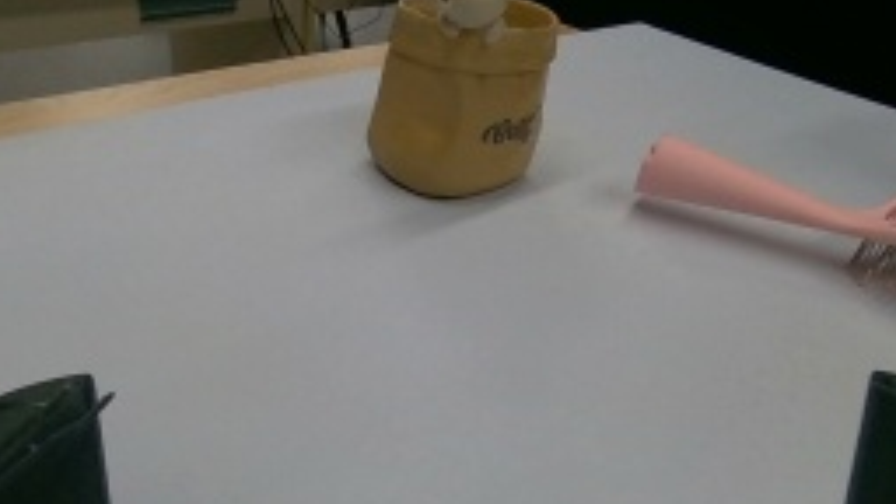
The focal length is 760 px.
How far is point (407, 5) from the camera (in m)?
0.338
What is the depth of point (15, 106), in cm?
42.5
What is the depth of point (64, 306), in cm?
26.7
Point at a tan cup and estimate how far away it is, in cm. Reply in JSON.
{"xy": [460, 99], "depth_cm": 33.2}
